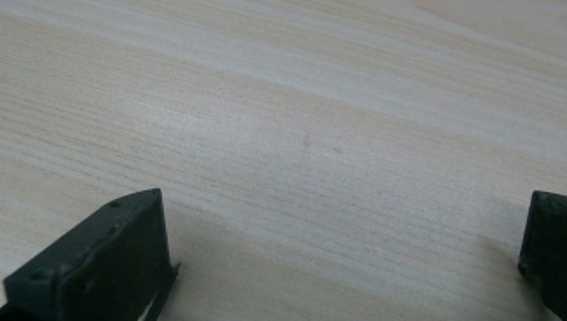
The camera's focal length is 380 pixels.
Can you estimate how far the surface at (x=457, y=11) is from the surface at (x=154, y=220) in m? Number only.
0.133

Can you estimate how far the surface at (x=163, y=253) is from the surface at (x=133, y=25) in m? Number only.
0.099

Can you estimate how far the surface at (x=16, y=88) is from the surface at (x=327, y=259) in m? Number only.
0.118

